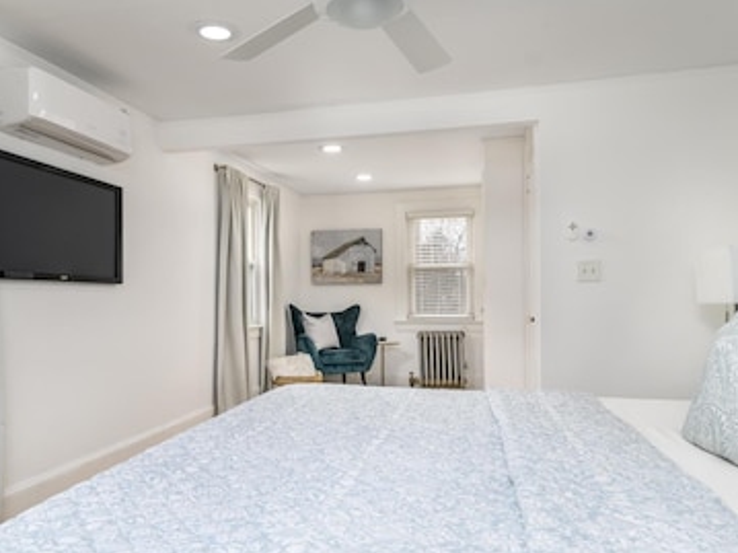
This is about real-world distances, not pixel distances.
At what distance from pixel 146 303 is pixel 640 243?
3035mm

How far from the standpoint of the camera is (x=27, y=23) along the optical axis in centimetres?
246

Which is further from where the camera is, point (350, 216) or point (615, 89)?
point (350, 216)

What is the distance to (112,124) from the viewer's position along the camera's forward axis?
9.61ft

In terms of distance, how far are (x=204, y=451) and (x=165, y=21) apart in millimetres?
1962

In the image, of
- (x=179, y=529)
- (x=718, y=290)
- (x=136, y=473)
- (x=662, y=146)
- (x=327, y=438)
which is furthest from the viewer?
(x=662, y=146)

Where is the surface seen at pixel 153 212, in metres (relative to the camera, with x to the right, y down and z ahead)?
(-1.48, -0.43, 3.72)

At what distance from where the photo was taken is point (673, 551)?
33.3 inches

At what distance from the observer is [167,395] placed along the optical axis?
385 cm

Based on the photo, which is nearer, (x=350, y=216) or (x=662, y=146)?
(x=662, y=146)

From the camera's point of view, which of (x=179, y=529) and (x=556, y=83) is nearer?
(x=179, y=529)

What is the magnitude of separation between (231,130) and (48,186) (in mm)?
1293

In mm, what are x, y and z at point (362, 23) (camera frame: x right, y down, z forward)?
(-27, -763, 1742)

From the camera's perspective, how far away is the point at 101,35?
259 centimetres

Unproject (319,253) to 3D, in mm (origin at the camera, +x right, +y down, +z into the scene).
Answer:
(-601, -250, 6518)

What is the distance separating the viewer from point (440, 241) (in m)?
6.40

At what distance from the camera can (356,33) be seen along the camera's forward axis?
2.63 m

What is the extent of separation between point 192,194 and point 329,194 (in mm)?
2536

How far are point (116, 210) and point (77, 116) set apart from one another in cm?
72

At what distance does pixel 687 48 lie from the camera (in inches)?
115

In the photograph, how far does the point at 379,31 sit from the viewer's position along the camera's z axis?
2.62 meters

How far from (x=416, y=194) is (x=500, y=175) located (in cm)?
216

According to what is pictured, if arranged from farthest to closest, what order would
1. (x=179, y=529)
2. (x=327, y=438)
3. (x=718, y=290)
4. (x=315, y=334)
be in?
(x=315, y=334)
(x=718, y=290)
(x=327, y=438)
(x=179, y=529)
